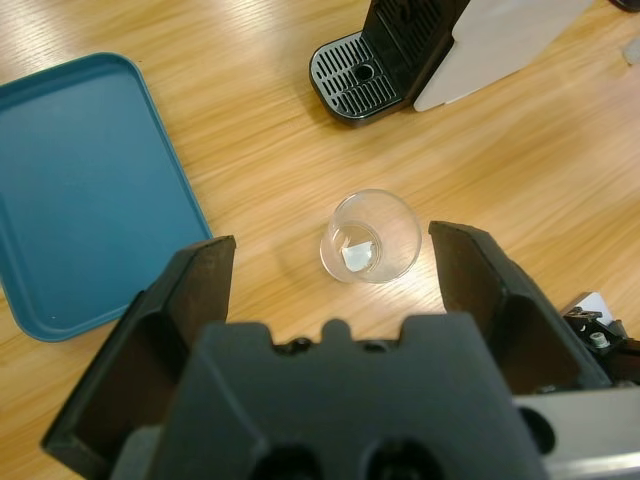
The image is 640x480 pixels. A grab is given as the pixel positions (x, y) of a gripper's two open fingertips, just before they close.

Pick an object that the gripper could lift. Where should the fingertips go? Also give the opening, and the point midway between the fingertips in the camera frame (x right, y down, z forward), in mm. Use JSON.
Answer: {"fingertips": [[376, 237], [404, 190]], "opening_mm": 51, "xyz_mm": [56, -40, 262]}

